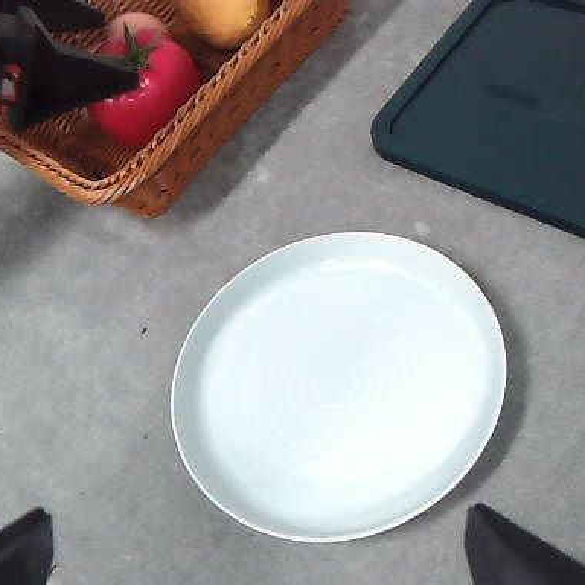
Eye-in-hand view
Laying a cloth over one half of the frame, right or left, which half leaves the tomato at pixel [133, 115] covered?

left

Turning the camera which way, left or right, would fail to move the tomato at pixel [133, 115] toward the centre of the frame?

right

